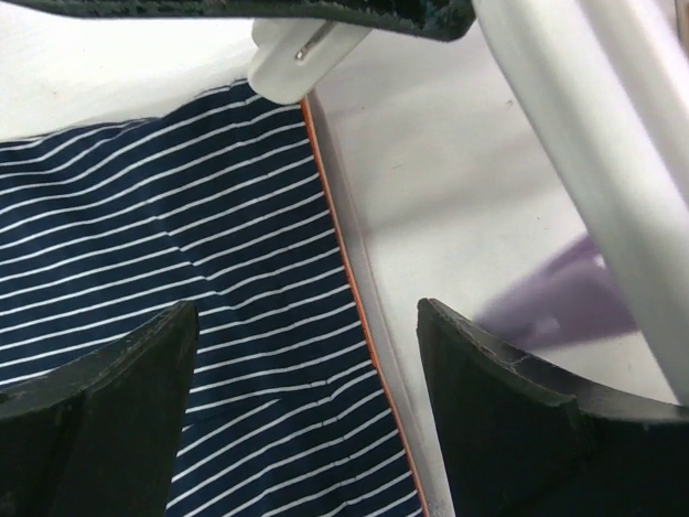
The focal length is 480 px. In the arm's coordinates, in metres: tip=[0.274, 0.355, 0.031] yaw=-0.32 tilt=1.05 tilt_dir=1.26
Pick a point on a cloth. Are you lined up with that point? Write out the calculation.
Cloth: pixel (25, 241)
Spot straight below the gripper: (308, 310)
Gap right in the picture ~ -0.107 m
Gap up in the picture ~ 0.027 m
Picture right, in the arm's axes = (cos(yaw), sin(yaw)) = (cos(-0.32), sin(-0.32)) = (0.949, -0.315)
Picture up, in the arm's axes = (-sin(yaw), cos(yaw)) = (0.315, 0.949)
Move = gap right * picture right + gap up * picture up = -0.107 * (0.949, -0.315) + 0.027 * (0.315, 0.949) = (-0.093, 0.059) m
Goal = tip + move = (0.274, 0.355) + (-0.093, 0.059) = (0.181, 0.414) m
Length of the move = sqrt((-0.093)**2 + 0.059**2) = 0.110 m
Lined up (within 0.02 m)? 0.110 >= 0.02, so no
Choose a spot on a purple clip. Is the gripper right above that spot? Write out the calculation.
Purple clip: pixel (561, 308)
Spot straight below the gripper: (308, 310)
Gap right in the picture ~ 0.091 m
Gap up in the picture ~ 0.001 m
Picture right, in the arm's axes = (cos(yaw), sin(yaw)) = (cos(-0.32), sin(-0.32)) = (0.949, -0.315)
Picture up, in the arm's axes = (-sin(yaw), cos(yaw)) = (0.315, 0.949)
Move = gap right * picture right + gap up * picture up = 0.091 * (0.949, -0.315) + 0.001 * (0.315, 0.949) = (0.087, -0.028) m
Goal = tip + move = (0.274, 0.355) + (0.087, -0.028) = (0.361, 0.327) m
Length of the move = sqrt(0.087**2 + (-0.028)**2) = 0.091 m
Lined up (within 0.02 m)? 0.091 >= 0.02, so no
